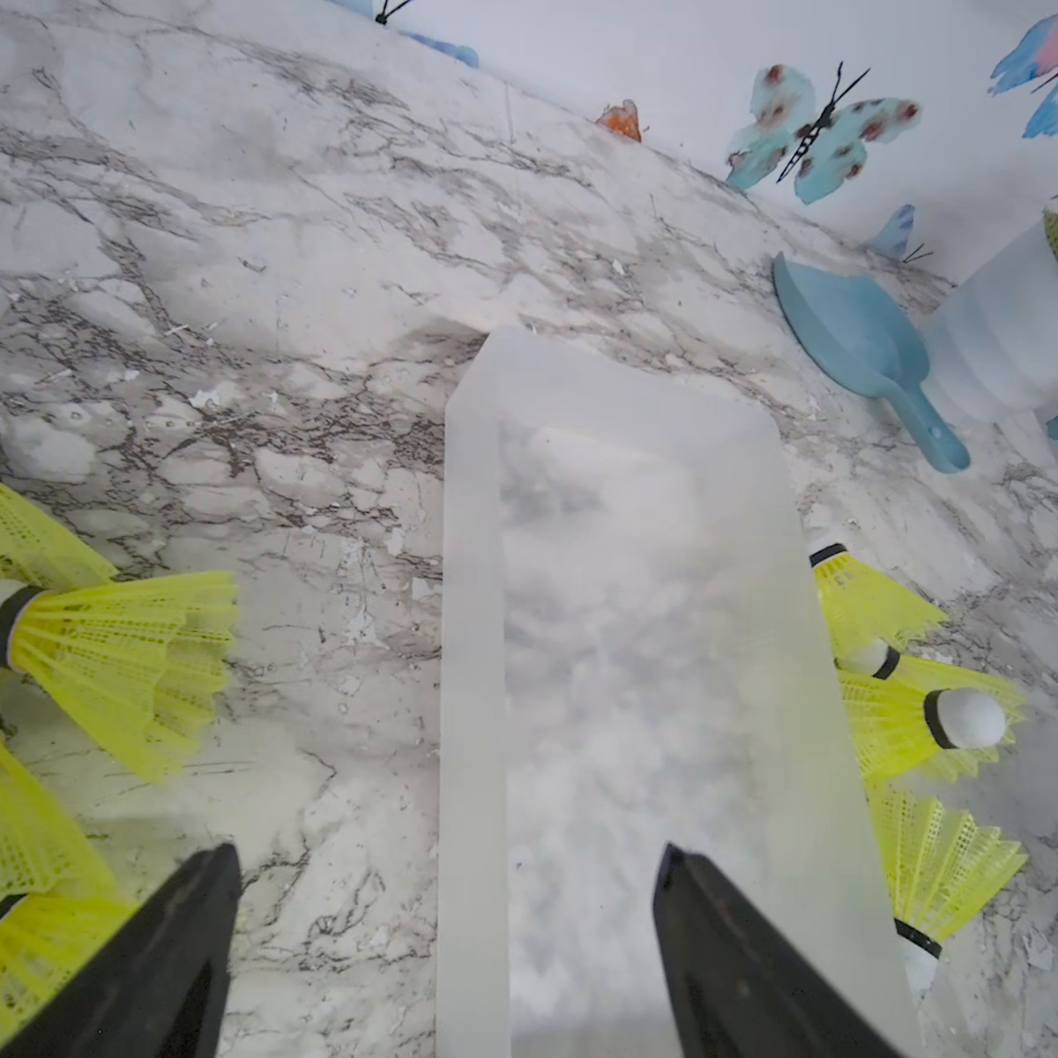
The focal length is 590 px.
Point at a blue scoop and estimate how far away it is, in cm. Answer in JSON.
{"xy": [861, 368], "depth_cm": 44.4}
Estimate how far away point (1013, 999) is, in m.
0.307
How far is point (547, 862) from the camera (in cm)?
24.0
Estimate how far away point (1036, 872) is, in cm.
34.8
